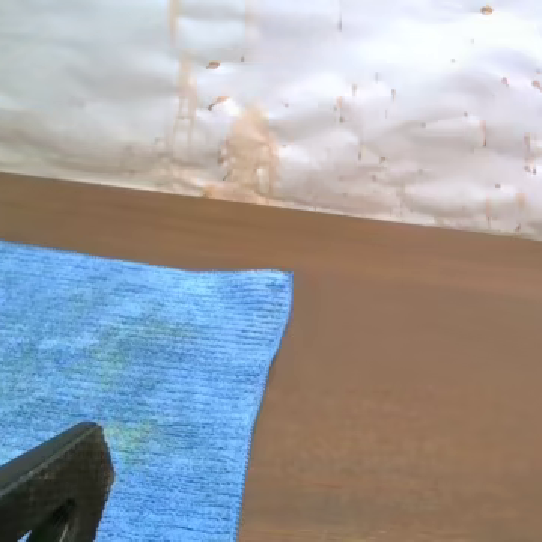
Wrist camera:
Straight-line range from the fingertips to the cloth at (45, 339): 13 in.
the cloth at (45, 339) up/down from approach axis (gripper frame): 5 in down.
